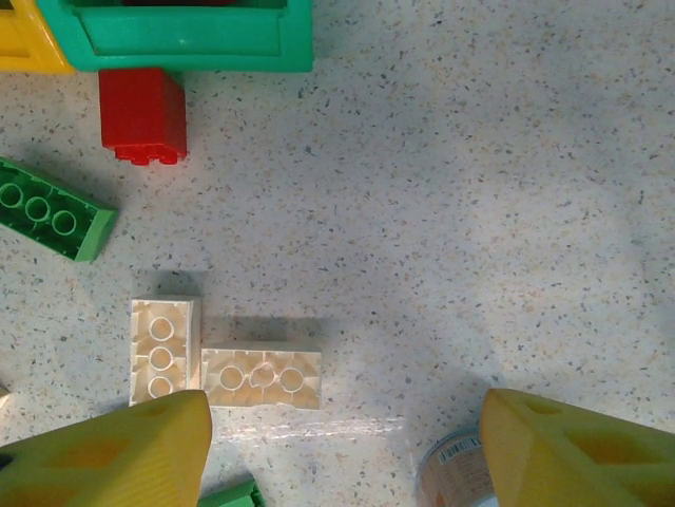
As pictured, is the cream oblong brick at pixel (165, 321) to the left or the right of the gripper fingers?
Left.

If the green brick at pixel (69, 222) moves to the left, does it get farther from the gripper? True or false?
True.

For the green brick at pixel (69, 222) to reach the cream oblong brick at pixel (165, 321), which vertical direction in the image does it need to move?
Down.

